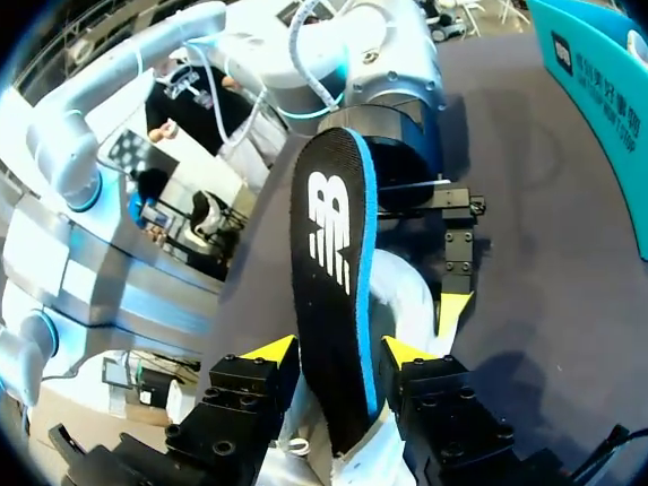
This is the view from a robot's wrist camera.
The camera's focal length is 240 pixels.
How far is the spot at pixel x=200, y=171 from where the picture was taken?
266.9 cm
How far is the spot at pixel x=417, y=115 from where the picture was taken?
14.4 cm
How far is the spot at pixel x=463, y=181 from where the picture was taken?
22.3 cm
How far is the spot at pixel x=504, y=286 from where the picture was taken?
15.4 cm
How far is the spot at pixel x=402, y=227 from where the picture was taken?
25.1 cm
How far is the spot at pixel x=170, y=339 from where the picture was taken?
61.6 cm
